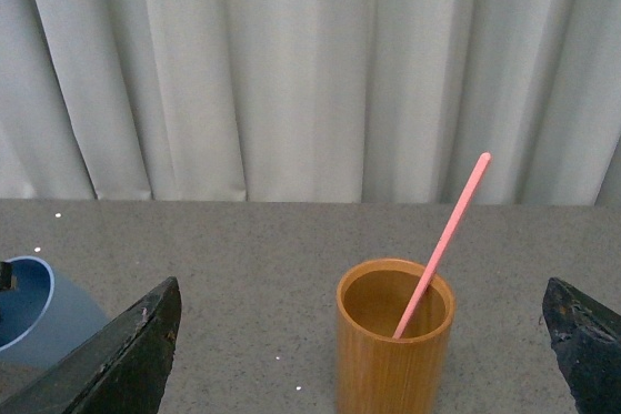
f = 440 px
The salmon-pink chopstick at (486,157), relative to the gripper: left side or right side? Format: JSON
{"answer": "right"}
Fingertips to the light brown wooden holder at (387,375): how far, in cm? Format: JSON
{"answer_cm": 22.4}
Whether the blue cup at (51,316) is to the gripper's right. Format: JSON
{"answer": false}
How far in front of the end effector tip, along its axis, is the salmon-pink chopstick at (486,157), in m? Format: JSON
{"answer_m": 0.204}
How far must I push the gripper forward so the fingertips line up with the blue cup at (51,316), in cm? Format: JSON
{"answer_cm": 15.0}
